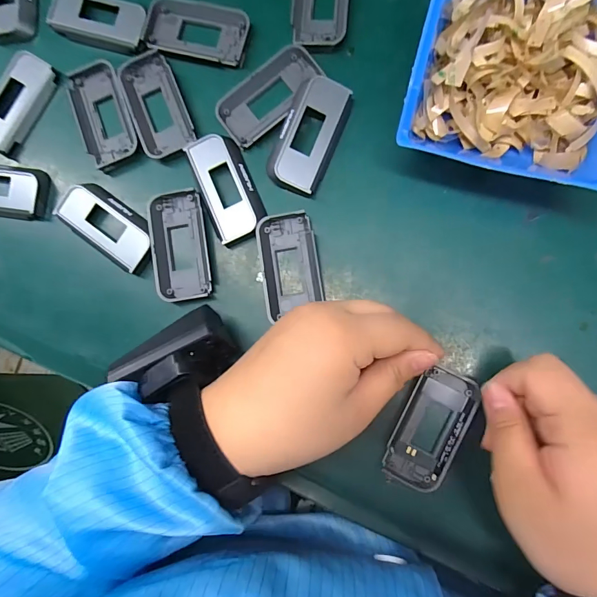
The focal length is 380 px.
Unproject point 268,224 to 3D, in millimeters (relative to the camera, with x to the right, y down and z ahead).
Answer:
(-19, -50, 265)

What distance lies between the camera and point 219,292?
0.28 m

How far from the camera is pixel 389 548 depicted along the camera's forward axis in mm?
239

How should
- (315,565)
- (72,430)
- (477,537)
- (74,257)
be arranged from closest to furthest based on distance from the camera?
(315,565), (72,430), (477,537), (74,257)

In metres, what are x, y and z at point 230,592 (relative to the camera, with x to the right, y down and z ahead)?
(-0.028, 0.122, 0.155)

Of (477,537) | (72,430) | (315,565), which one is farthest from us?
(477,537)

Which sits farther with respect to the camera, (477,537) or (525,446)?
(477,537)

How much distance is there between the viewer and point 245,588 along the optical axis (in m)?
0.16

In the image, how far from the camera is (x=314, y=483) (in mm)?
246

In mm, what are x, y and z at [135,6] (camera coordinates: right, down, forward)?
(-115, -207, 296)

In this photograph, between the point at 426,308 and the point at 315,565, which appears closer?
the point at 315,565

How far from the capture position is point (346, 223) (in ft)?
0.85

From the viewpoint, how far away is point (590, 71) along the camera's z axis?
0.22m

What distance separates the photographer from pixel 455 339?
0.794ft

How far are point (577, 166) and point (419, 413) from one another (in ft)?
0.59

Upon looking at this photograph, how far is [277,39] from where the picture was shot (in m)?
0.28

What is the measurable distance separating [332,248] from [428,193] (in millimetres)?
72

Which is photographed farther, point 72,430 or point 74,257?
point 74,257

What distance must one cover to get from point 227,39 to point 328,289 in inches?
7.57

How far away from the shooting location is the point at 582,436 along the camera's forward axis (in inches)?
6.58

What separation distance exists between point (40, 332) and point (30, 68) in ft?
0.63

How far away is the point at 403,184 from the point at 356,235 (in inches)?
1.77

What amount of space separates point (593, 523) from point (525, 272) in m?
0.14
